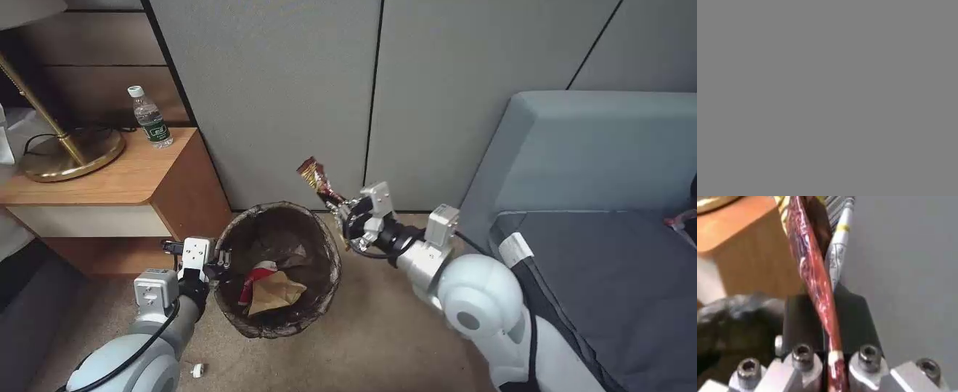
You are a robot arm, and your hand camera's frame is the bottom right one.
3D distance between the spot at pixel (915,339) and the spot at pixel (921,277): 14.1 cm
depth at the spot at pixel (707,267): 52.7 cm
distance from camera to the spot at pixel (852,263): 64.7 cm
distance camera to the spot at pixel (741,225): 53.6 cm
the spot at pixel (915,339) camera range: 62.9 cm
